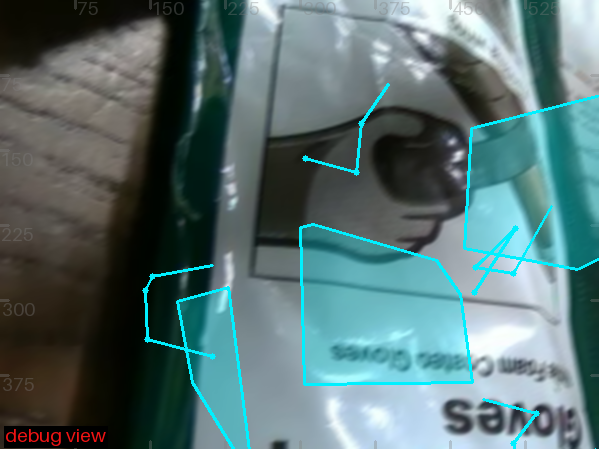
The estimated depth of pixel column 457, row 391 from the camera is 8.0 cm.
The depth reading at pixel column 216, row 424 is 7.1 cm.
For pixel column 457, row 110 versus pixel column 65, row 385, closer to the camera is pixel column 65, row 385.
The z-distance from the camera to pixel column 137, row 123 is 8.4 cm.
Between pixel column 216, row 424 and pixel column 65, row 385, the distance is 1.5 cm.
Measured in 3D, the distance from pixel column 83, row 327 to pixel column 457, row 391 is 4.1 cm.
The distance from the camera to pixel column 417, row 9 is 9.6 cm.
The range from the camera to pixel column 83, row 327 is 7.5 cm.
